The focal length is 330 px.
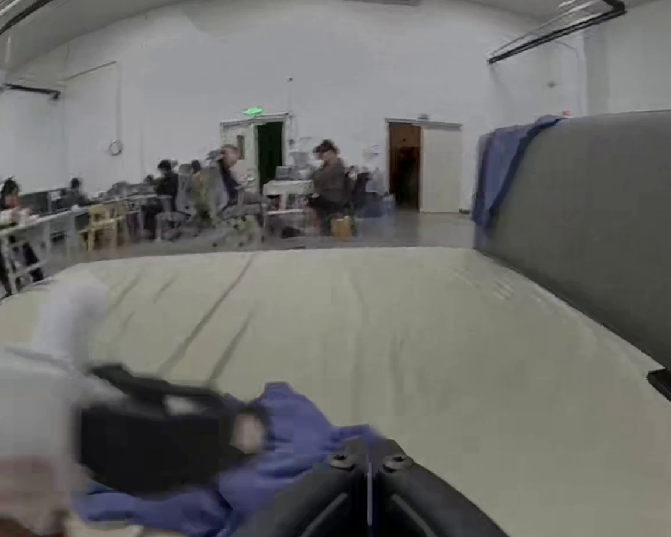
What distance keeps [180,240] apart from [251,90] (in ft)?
12.560

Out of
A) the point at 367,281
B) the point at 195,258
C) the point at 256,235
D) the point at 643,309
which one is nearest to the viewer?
the point at 643,309

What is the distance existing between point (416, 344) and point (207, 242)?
13.800 ft

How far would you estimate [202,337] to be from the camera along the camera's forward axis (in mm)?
630

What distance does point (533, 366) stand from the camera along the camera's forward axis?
0.485 m

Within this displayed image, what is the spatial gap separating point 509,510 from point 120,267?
4.871ft

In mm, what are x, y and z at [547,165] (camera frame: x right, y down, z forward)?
(590, -311, 793)

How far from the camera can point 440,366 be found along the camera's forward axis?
1.675ft

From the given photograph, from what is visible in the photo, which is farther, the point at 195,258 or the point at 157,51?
the point at 157,51

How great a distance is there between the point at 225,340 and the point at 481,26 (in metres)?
8.622

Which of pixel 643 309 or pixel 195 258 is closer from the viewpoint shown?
pixel 643 309

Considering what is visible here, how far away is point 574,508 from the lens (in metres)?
0.217

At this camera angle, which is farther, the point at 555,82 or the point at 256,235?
the point at 555,82

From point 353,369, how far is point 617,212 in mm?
650

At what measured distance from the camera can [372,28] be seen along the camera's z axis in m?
6.048

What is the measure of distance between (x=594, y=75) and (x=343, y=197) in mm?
6396

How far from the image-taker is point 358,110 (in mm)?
6572

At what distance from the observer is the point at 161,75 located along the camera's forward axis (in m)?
6.131

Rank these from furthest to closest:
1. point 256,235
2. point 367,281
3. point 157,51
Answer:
point 157,51
point 256,235
point 367,281

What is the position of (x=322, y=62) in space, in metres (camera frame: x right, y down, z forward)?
(-0.352, -4.366, 6.267)

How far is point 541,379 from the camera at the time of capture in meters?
0.446

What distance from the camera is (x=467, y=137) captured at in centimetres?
674.0

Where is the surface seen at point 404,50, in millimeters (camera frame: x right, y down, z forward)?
(1354, -4790, 6190)
